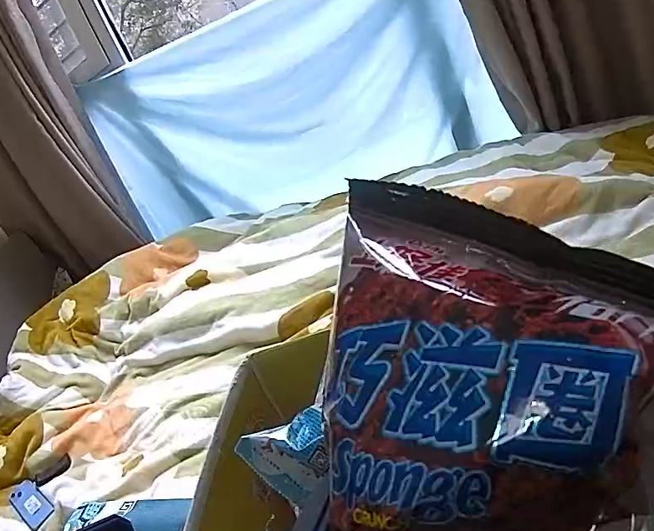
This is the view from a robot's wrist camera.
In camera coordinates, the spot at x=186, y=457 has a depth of 81.4 cm.
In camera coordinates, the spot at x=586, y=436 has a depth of 7.2 cm.
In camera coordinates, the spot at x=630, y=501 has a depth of 7.2 cm.
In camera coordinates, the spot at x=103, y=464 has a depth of 93.0 cm.
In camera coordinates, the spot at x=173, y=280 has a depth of 127.6 cm.
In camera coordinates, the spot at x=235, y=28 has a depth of 136.8 cm.
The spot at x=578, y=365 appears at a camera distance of 7.7 cm.
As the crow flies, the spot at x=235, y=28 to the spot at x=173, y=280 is 72.2 cm.
